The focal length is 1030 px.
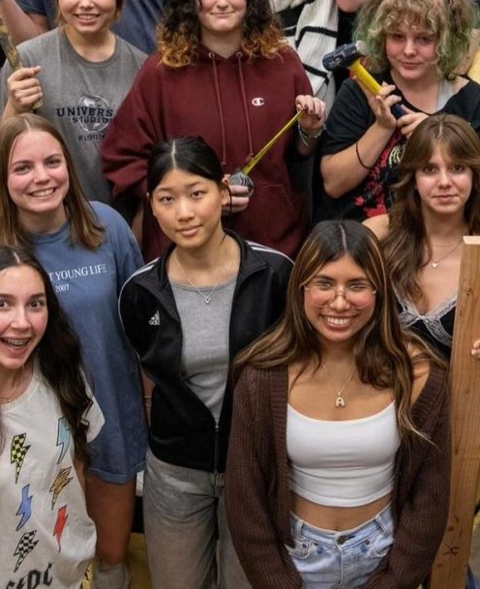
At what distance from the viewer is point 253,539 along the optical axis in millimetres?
2227

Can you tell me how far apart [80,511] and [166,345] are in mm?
395

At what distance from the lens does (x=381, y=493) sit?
7.30ft

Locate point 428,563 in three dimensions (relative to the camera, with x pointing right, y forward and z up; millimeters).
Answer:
(401, 2223, -570)

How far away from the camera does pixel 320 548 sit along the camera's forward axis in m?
2.25

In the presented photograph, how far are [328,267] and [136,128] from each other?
2.75 feet

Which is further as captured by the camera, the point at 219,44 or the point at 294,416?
the point at 219,44

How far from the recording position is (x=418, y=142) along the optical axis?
235 centimetres

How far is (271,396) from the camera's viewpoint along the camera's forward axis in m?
2.14

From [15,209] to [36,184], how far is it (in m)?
0.10

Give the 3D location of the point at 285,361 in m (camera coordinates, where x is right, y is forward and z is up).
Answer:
(0.10, 2.15, -0.14)

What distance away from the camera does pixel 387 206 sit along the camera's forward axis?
2.73 meters

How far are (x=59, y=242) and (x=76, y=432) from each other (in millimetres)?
435

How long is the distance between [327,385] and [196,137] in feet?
2.05

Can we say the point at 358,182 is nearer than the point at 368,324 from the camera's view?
No

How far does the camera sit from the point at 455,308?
2.28m

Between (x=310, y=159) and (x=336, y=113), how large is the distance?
156mm

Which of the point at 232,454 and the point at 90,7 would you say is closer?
the point at 232,454

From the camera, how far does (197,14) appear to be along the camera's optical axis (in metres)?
2.64

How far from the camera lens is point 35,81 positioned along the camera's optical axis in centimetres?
263

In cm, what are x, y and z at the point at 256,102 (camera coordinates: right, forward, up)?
(4, 268, 51)
